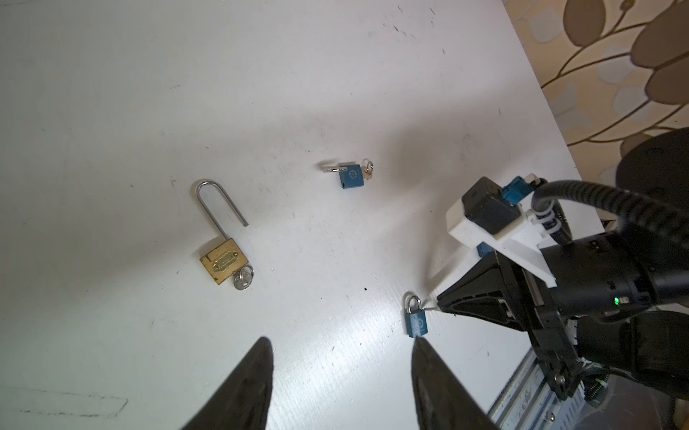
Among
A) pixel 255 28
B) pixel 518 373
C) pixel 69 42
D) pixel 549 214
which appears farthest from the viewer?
pixel 518 373

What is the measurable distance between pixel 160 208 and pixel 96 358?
11.0 centimetres

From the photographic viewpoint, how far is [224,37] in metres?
0.251

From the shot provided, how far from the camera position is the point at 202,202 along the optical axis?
21.5cm

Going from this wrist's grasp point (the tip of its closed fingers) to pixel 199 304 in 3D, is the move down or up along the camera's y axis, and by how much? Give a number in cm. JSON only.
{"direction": "down", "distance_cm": 2.0}

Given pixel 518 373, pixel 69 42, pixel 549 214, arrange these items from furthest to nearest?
pixel 518 373 → pixel 69 42 → pixel 549 214

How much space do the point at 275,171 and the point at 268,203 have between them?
33 millimetres

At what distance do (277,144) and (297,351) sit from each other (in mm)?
196

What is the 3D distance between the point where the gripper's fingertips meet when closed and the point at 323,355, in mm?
165

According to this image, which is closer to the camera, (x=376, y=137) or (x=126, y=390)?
(x=126, y=390)

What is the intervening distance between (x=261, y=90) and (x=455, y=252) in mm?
307

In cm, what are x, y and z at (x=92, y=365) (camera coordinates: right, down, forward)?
(-18.1, 10.2, 17.2)

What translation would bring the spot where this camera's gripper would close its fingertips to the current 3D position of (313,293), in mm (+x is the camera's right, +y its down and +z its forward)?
(-29, 24, 149)

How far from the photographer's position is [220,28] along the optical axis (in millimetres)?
251

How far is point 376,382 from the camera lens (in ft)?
0.832

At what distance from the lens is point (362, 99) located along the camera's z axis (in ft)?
1.013

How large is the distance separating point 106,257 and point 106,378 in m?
0.082

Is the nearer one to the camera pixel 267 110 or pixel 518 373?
pixel 267 110

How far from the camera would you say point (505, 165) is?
405mm

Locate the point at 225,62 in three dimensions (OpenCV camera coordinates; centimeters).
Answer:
(-12.2, -14.7, 24.7)

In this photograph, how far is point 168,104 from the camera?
0.220 m

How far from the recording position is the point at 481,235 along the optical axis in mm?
192

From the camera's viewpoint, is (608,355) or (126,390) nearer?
(126,390)

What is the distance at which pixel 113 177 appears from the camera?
195mm

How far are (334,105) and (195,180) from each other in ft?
0.565

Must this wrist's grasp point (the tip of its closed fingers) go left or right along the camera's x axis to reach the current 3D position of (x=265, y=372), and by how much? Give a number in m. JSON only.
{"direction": "left", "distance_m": 0.027}

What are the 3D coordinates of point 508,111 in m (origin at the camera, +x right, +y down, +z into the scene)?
(0.301, -0.176, 0.436)
